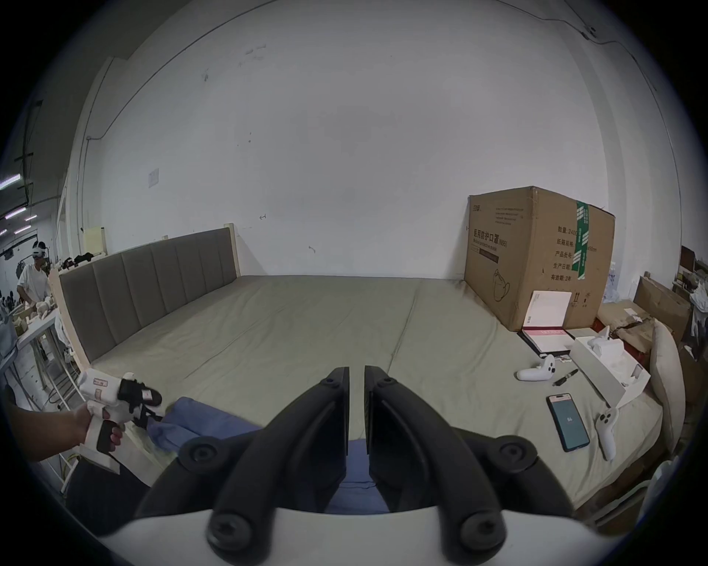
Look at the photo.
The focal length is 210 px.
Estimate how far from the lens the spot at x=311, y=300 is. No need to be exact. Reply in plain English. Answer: The spot at x=311, y=300 sits 91 cm from the camera.
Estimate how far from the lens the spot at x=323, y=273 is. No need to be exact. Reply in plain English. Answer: The spot at x=323, y=273 sits 129 cm from the camera.
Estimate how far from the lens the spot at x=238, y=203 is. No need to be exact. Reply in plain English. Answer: The spot at x=238, y=203 sits 123 cm from the camera.
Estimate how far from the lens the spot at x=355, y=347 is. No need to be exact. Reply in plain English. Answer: The spot at x=355, y=347 sits 58 cm from the camera.
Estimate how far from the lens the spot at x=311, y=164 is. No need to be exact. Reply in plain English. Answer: The spot at x=311, y=164 sits 109 cm from the camera.
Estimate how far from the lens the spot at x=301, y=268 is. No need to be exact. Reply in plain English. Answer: The spot at x=301, y=268 sits 130 cm from the camera.
